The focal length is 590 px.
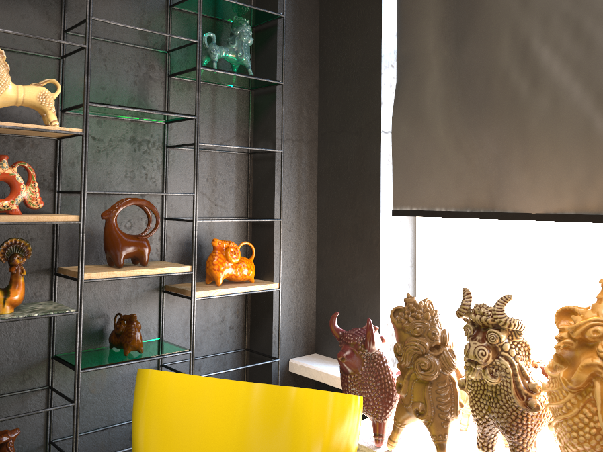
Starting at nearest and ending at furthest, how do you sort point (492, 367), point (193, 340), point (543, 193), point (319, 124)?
point (492, 367) < point (543, 193) < point (193, 340) < point (319, 124)

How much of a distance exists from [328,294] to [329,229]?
34 cm

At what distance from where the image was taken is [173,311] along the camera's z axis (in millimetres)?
2833

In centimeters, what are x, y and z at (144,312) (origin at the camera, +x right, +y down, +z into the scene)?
(-71, 39, 273)

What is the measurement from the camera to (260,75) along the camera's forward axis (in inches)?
120

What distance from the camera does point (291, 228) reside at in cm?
307

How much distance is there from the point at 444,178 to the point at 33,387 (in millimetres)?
1901

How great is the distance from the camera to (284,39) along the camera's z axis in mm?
2866

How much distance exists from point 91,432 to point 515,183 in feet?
6.65

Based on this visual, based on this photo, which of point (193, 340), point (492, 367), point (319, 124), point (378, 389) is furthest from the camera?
point (319, 124)

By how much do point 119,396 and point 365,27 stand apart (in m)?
2.08

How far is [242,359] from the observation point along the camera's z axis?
312cm

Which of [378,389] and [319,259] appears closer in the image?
[378,389]

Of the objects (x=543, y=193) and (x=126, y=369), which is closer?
(x=543, y=193)

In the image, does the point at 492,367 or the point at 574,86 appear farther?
the point at 574,86

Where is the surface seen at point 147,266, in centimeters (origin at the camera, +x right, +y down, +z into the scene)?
(-65, 17, 253)

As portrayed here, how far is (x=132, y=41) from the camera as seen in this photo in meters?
2.61

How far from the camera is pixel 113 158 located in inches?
102

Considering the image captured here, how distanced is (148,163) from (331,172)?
3.12 ft

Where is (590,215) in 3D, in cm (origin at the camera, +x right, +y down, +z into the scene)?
(103, -4, 216)

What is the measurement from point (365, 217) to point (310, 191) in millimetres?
368

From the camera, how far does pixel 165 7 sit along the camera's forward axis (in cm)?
271

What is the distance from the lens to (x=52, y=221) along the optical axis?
7.10 feet
